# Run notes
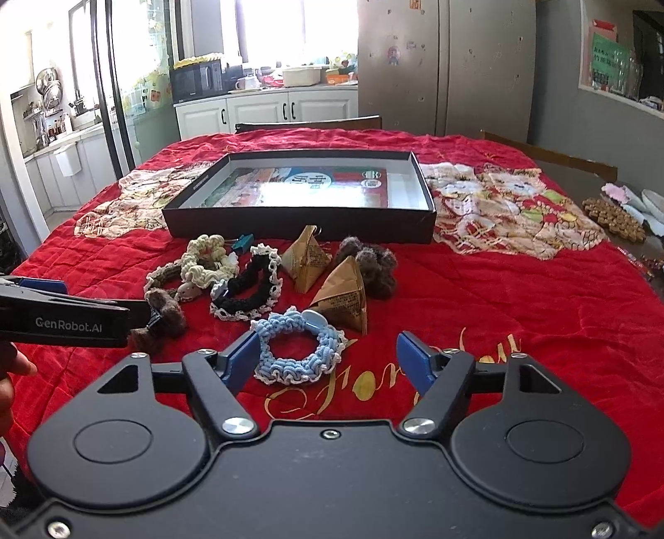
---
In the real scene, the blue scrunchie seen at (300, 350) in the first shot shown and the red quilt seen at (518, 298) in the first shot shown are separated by 20 cm, point to point.
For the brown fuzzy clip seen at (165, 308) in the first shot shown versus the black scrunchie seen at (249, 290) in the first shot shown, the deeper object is the black scrunchie.
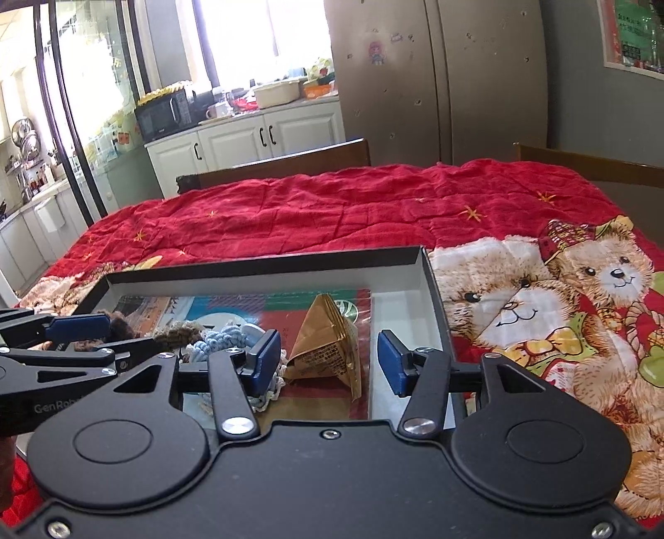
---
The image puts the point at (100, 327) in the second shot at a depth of 18 cm.
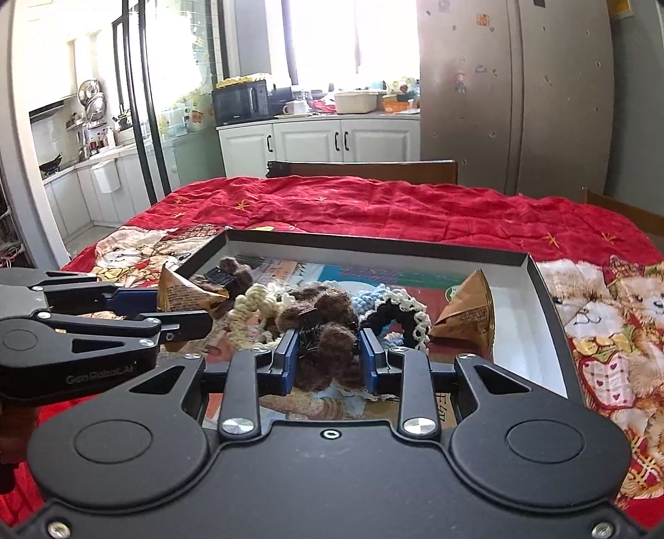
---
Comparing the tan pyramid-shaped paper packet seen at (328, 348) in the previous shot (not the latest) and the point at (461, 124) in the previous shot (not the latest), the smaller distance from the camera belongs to the tan pyramid-shaped paper packet seen at (328, 348) in the previous shot (not the latest).
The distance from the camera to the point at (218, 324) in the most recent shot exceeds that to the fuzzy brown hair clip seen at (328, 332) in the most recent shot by 12 cm.
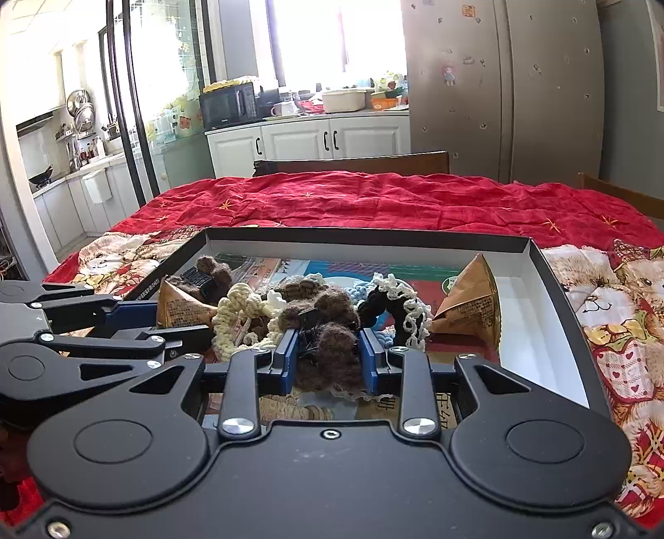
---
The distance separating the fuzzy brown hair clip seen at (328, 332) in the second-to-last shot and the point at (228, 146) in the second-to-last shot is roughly 212 cm.
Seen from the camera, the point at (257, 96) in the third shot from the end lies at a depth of 156 cm.
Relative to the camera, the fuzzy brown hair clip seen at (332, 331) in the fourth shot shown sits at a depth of 13 cm.
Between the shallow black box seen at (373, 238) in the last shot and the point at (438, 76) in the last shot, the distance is 112 cm.
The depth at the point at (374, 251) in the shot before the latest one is 29 cm.
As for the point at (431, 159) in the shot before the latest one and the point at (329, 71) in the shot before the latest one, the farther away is the point at (329, 71) in the shot before the latest one.
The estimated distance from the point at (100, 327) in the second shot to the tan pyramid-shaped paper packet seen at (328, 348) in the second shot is 18 cm.
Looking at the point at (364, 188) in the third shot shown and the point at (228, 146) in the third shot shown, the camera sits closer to the point at (364, 188) in the third shot shown.
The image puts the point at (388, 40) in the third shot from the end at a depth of 95 cm.
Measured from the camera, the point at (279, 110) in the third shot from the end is 152 cm away.
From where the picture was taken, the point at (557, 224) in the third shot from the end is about 27 cm away.
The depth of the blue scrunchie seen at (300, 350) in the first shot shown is 22 cm.
